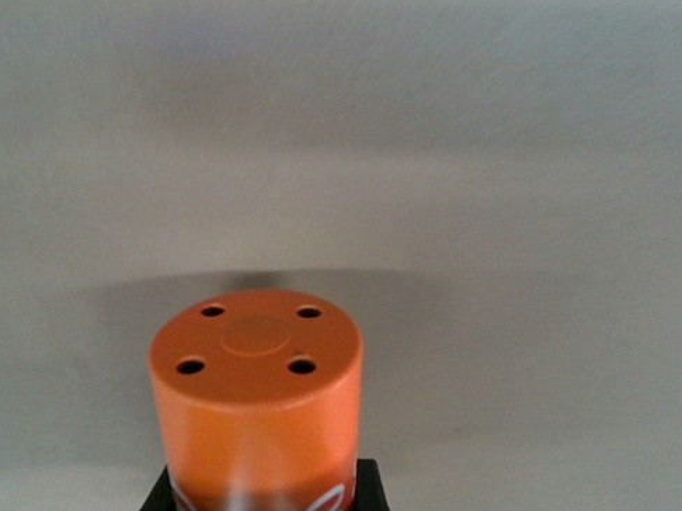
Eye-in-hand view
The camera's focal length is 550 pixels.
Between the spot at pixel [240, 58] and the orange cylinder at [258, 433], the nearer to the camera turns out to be the orange cylinder at [258, 433].
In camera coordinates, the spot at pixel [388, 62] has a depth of thirteen centimetres.
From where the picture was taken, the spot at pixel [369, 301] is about sixteen centimetres away.
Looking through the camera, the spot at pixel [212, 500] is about eleven centimetres away.
